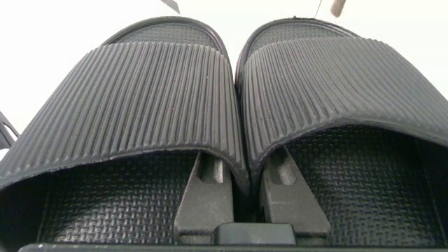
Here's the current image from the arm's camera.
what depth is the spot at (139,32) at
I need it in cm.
17.3
